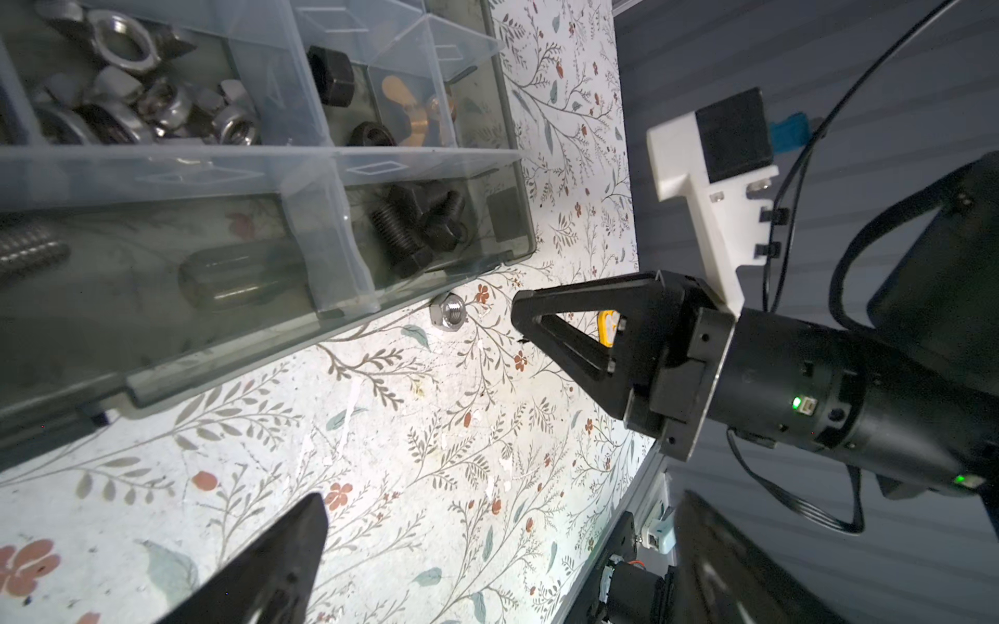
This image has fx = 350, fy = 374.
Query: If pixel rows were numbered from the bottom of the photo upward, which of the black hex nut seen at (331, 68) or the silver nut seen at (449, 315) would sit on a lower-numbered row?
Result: the silver nut
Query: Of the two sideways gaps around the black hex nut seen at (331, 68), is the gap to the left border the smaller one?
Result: yes
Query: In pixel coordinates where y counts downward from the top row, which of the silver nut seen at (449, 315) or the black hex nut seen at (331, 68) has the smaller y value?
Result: the black hex nut
